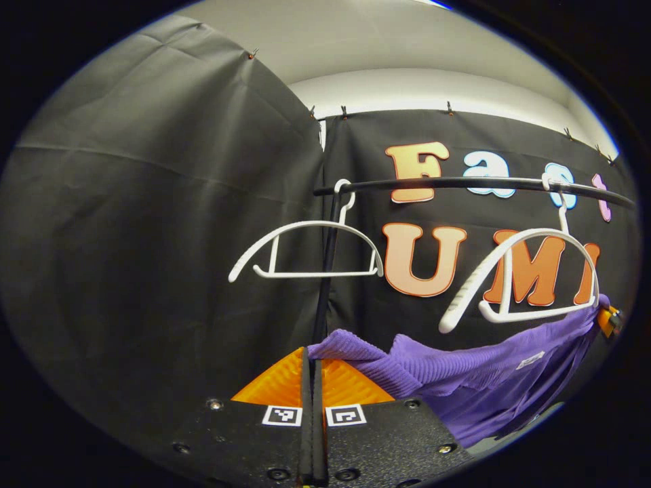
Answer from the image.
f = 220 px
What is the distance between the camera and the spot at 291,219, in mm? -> 736 mm
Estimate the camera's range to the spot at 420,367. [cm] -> 11.8 cm
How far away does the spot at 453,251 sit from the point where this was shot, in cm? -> 70.6 cm
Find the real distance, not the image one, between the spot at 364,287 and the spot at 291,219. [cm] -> 43.4 cm
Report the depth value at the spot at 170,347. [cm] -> 29.9 cm
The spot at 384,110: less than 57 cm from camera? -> Nope
